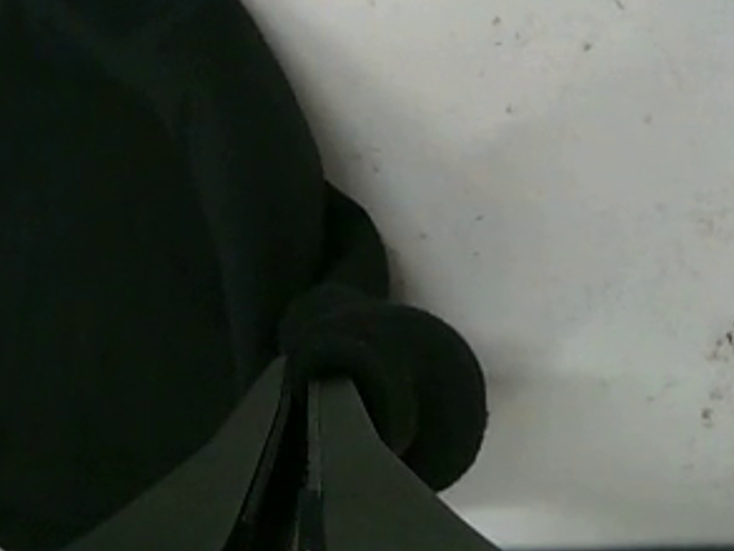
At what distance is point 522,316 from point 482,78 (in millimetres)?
61

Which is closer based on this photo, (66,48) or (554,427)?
(554,427)

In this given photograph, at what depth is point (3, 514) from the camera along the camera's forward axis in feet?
1.256

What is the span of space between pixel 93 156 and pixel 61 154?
0.80 inches

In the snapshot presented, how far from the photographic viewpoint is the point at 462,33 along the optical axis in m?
0.255

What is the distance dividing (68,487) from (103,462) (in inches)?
0.96

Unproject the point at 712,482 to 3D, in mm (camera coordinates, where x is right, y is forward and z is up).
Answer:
(74, 214, -44)

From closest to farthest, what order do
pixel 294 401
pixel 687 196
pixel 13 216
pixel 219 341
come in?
pixel 294 401 < pixel 687 196 < pixel 219 341 < pixel 13 216

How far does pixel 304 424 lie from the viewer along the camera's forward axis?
11.9cm

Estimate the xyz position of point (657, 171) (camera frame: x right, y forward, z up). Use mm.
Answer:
(65, 221, 23)

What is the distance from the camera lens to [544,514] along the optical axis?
24.0 centimetres

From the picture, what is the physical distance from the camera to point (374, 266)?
26.0 cm

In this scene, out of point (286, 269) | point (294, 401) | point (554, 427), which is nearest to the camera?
point (294, 401)

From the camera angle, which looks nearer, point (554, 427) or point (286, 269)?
point (554, 427)

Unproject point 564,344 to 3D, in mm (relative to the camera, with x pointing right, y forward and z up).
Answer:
(47, 236, -16)

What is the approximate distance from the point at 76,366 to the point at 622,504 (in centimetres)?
20.5

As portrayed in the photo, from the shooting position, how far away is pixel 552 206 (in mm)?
238

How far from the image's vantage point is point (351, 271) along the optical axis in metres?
0.260

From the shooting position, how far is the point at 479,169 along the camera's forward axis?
9.91 inches

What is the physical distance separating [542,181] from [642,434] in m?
0.064

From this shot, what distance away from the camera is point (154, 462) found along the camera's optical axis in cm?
32.2

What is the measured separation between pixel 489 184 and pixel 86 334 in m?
0.169

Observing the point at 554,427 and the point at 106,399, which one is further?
the point at 106,399
